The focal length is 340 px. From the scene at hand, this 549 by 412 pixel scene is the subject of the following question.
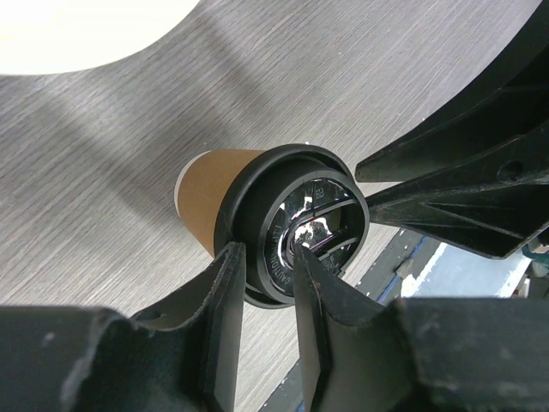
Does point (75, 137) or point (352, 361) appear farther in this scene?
point (75, 137)

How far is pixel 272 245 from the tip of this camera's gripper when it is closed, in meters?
0.004

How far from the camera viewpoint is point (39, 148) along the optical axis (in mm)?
173

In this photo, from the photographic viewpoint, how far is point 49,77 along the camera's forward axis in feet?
0.552

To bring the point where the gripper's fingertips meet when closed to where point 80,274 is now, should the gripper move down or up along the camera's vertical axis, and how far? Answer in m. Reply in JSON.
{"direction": "down", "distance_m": 0.022}

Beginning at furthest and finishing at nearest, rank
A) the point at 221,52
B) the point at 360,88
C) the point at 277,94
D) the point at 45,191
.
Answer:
the point at 360,88 > the point at 277,94 > the point at 221,52 > the point at 45,191

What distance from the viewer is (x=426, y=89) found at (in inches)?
15.02

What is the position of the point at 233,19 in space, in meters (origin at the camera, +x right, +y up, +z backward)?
(-0.027, 0.124, -0.220)

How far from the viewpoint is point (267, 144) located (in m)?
0.263

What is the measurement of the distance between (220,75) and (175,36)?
0.036 metres

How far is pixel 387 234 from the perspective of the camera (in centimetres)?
40.8

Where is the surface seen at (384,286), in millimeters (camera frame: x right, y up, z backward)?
(142, -102, -436)

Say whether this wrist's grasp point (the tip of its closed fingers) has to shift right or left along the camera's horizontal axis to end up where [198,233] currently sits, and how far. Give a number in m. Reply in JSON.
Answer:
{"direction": "left", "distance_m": 0.038}

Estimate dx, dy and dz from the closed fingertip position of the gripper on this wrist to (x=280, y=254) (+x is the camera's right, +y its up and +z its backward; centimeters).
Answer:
(0.6, -0.3, -0.7)

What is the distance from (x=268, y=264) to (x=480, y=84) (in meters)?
0.130

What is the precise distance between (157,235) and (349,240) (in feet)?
0.419

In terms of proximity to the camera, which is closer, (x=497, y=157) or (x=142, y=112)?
(x=497, y=157)

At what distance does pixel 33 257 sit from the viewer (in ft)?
0.604

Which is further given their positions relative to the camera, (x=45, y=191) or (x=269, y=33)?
(x=269, y=33)

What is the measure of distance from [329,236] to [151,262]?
126 mm

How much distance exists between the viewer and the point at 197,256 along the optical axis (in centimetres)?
25.0

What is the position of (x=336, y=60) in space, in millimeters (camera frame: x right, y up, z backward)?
(52, 125, -286)

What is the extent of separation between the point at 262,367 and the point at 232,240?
8.87 inches

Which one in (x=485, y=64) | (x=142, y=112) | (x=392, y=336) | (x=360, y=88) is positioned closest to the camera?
(x=392, y=336)

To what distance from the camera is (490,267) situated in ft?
2.262

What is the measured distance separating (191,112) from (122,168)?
5.7cm

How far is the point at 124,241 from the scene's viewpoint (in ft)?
0.700
